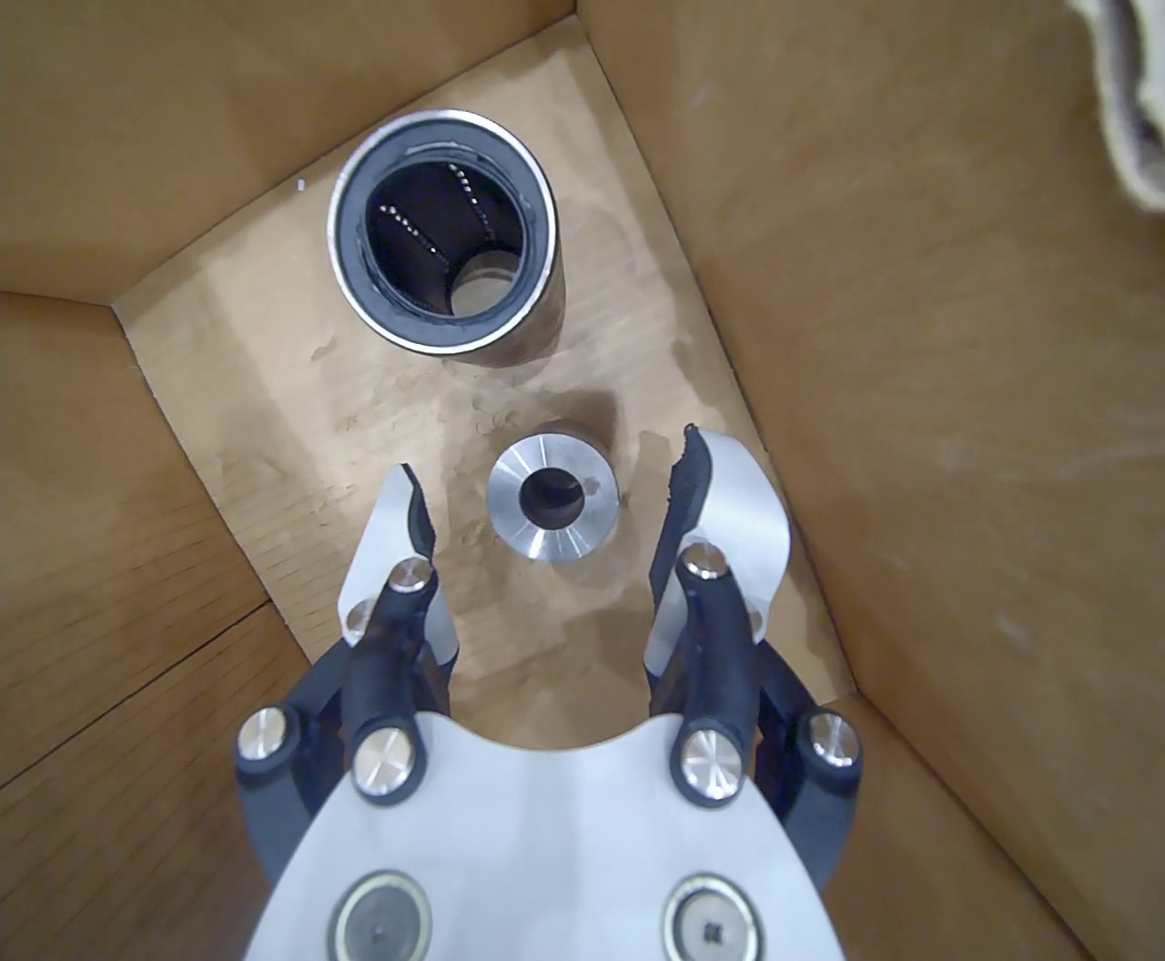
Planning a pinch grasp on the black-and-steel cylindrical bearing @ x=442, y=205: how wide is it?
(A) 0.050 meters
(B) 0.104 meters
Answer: A
